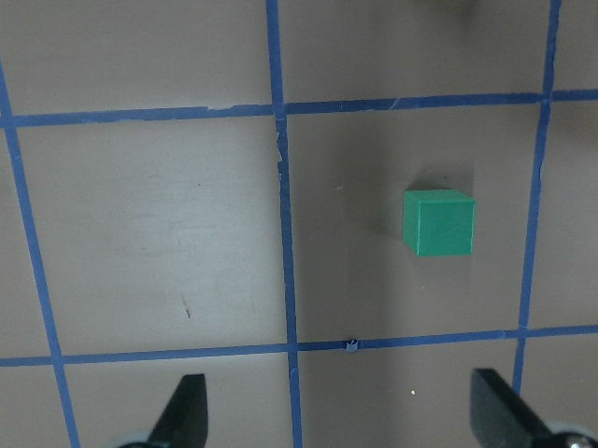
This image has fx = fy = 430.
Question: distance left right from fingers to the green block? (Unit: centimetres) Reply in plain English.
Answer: Best guess: 10.7 centimeters to the right.

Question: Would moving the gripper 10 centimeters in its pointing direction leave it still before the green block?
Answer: Yes.

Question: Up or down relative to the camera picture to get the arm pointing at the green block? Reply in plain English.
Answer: Camera frame says up.

